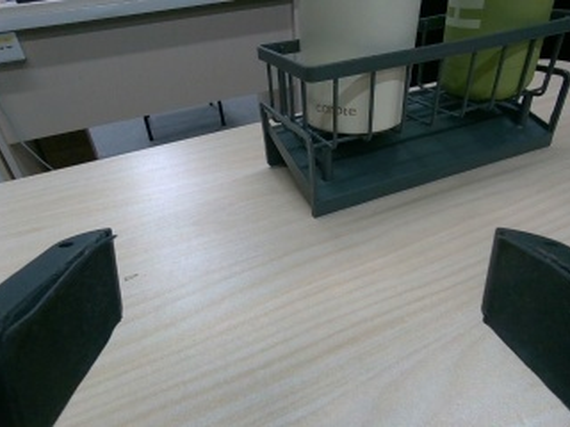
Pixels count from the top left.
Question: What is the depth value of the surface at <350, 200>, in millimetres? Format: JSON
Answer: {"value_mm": 284}

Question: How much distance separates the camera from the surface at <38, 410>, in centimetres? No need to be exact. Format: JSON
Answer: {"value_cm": 6}

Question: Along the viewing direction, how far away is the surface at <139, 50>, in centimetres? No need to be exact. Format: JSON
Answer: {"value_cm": 133}

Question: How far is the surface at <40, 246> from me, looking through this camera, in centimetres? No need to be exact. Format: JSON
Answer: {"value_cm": 27}

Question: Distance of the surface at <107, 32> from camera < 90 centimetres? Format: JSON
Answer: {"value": false}

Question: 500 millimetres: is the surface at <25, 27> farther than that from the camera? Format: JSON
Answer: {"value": true}

